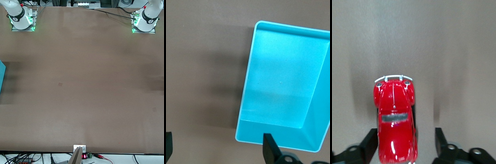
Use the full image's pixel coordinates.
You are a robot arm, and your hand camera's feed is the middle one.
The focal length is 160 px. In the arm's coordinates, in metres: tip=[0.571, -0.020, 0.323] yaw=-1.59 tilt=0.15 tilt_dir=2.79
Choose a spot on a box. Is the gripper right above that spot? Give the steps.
Box: at (288, 92)
Going straight down, the gripper lands at: (229, 72)
Gap right in the picture ≈ 0.182 m
Gap up in the picture ≈ -0.063 m
Picture right, in the arm's axes = (cos(yaw), sin(yaw)) = (cos(-1.59), sin(-1.59)) = (-0.019, -1.000)
Picture up, in the arm's axes = (-sin(yaw), cos(yaw)) = (1.000, -0.019)
Move = gap right × picture right + gap up × picture up = 0.182 × (-0.019, -1.000) + (-0.063) × (1.000, -0.019) = (-0.066, -0.181) m
New position = tip + move = (0.571, -0.020) + (-0.066, -0.181) = (0.505, -0.201) m
Distance to move = √((-0.066)² + (-0.181)²) = 0.193 m
Lined up (within 0.02 m)? 0.193 ≥ 0.02, so no
